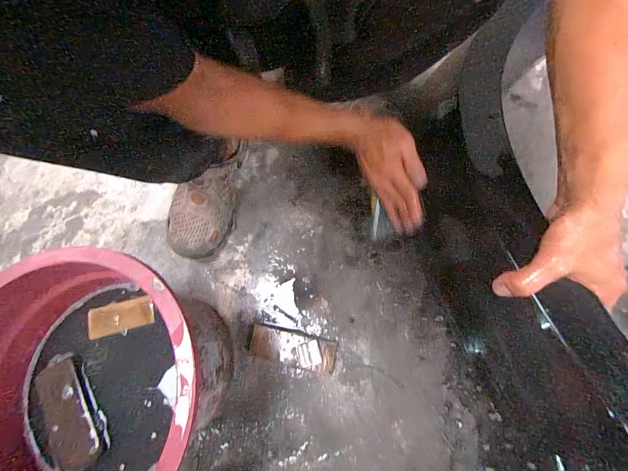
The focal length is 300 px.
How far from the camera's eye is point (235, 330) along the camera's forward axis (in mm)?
487

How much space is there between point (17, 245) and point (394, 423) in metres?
0.753

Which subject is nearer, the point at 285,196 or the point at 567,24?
the point at 567,24

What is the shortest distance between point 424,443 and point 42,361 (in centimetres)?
52.6

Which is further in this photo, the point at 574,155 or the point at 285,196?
the point at 285,196

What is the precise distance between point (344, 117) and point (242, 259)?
11.32 inches

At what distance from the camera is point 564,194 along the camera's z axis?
0.910 feet

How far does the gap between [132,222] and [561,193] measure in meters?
0.641

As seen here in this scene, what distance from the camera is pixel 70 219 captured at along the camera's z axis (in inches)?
22.95

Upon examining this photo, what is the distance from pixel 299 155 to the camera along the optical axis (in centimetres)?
56.3

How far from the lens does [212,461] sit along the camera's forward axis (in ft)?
1.457

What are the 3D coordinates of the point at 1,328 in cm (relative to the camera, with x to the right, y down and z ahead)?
(-36.8, 10.9, 35.1)

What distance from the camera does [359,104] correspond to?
394 mm

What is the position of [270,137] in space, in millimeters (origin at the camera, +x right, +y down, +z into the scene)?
(-85, -190, 579)

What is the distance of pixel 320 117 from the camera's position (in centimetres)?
40.5

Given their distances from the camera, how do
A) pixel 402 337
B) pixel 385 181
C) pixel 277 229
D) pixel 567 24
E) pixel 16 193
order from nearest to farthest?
pixel 567 24 → pixel 385 181 → pixel 402 337 → pixel 277 229 → pixel 16 193

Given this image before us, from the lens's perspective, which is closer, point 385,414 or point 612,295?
point 612,295

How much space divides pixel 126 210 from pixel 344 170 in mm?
419

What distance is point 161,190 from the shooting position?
574mm

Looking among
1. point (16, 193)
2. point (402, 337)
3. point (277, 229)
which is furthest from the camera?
point (16, 193)

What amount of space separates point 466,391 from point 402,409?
0.099 meters

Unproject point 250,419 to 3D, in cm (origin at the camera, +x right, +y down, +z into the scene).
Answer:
(-9.6, 27.9, 45.4)

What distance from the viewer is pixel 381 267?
496mm
